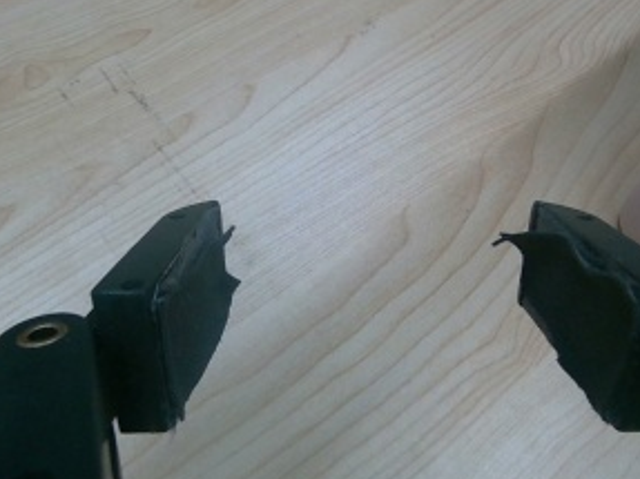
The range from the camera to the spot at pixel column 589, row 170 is 236 mm.
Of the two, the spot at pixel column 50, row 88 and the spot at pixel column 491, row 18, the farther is the spot at pixel column 491, row 18.
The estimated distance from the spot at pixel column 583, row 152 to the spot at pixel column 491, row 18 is 98 mm.
